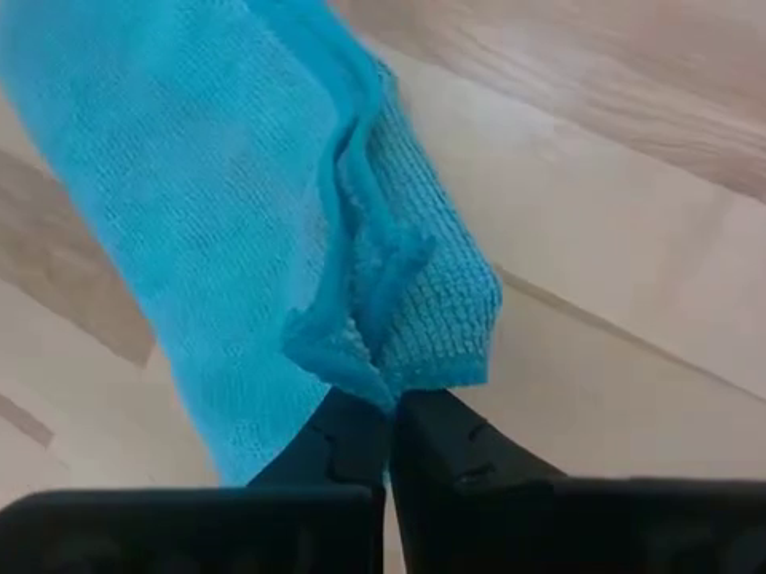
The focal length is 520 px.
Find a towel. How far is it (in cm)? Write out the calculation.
Location: (213, 118)
Opposite edges: (113, 262), (397, 102)
Size in the image = √((397 - 113)² + (262 - 102)²) = 326 px
Actual size ≈ 11.0 cm
Depth = focal length × actual size / size in the image = 520 × 11.0 / 326 = 17.5 cm
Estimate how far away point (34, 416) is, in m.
0.207
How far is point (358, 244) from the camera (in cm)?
12.8
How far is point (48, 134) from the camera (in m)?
0.186
